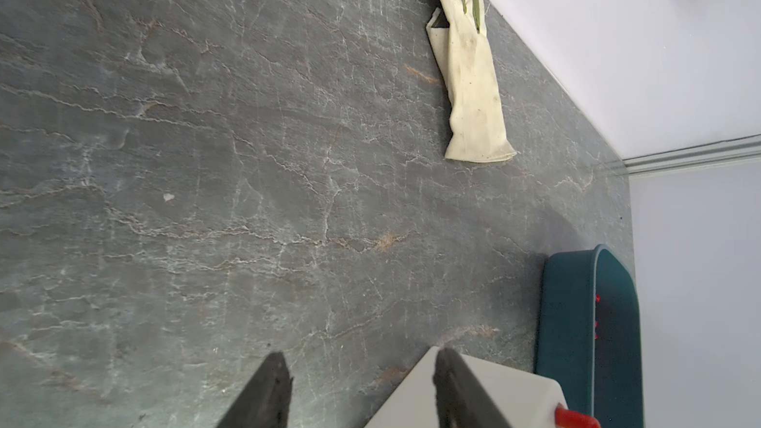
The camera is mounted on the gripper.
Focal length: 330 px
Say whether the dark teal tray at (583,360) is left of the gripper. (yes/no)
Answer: No.
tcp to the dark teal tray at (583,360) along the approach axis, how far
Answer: 17.1 centimetres.
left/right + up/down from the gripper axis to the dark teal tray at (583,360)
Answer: 24.3 centimetres right / 22.6 centimetres down.
